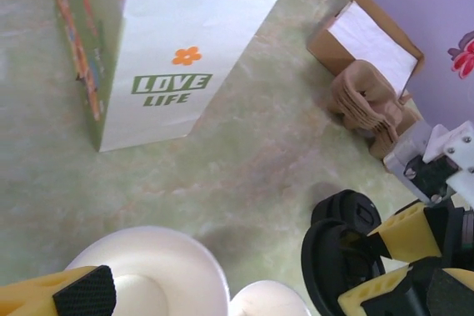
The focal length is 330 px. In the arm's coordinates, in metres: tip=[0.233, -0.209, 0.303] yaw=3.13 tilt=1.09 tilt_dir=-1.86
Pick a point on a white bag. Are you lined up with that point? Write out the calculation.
White bag: at (160, 31)
Where the gripper would land if lowered vertically: (151, 309)
Offset right in the image ≈ -0.044 m (as if seen from straight overhead; perspective puts the point's pixel right of the landing spot)
Offset up in the image ≈ 0.175 m
Image right, in the arm's axes = (cos(yaw), sin(yaw)) = (cos(3.13), sin(3.13)) = (-1.000, 0.012)
Image up, in the arm's axes = (-sin(yaw), cos(yaw)) = (-0.012, -1.000)
Move = offset right × image right + offset up × image up = -0.044 × (-1.000, 0.012) + 0.175 × (-0.012, -1.000) = (0.042, -0.176) m
Target = tip + move = (0.233, -0.209) + (0.042, -0.176) = (0.275, -0.385) m
Length of the move = √(0.042² + (-0.176)²) = 0.181 m
Lined up (within 0.02 m)? 0.181 ≥ 0.02, so no
